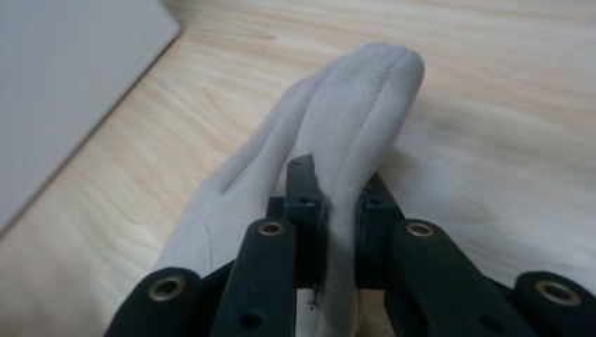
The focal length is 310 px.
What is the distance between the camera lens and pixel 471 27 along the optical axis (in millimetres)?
165

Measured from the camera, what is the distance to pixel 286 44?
0.211 m

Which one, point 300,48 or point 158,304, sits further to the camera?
point 300,48

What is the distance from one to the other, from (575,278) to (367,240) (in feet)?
0.275

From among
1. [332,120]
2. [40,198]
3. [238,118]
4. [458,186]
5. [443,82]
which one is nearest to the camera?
[332,120]

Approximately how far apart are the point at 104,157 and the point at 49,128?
0.042 m

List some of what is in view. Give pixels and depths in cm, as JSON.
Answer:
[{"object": "glove", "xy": [345, 174], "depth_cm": 8.4}]

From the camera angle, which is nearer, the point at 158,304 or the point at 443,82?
the point at 158,304

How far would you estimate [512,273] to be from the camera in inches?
4.36

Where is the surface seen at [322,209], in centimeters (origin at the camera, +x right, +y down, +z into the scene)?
(0.7, 1.2, 8.6)

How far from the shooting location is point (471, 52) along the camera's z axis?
0.158 meters

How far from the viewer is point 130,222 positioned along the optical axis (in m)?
0.186

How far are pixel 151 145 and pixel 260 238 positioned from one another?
6.83 inches

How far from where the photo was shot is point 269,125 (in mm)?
172

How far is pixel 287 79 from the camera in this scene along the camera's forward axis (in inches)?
7.71

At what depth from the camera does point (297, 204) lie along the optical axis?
3.10 inches

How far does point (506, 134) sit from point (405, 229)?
0.095m

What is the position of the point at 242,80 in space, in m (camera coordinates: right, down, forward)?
(-0.038, -0.060, 0.209)
